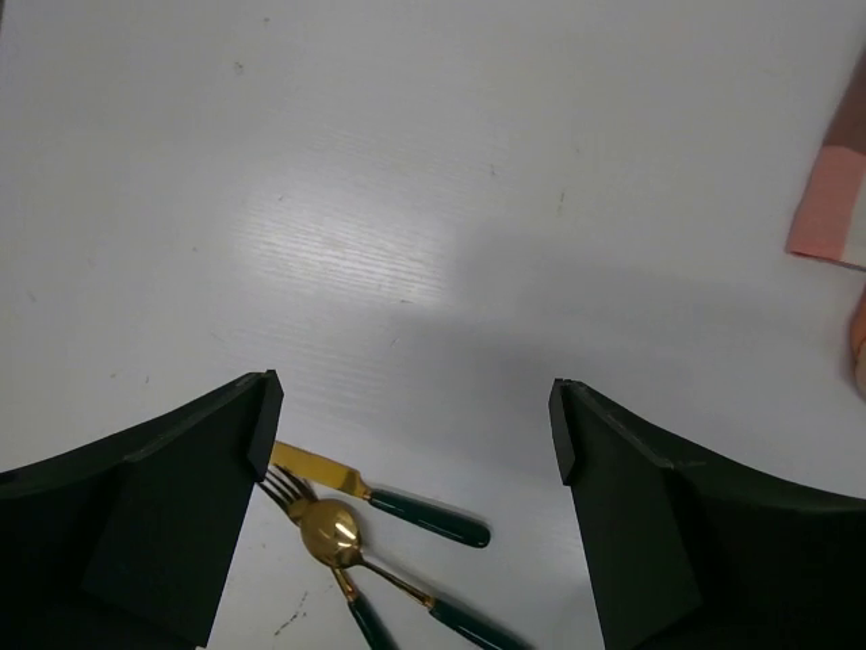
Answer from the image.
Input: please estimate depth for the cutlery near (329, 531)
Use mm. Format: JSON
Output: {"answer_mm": 345}
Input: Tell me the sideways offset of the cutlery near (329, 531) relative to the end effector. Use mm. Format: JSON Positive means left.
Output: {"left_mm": 62}
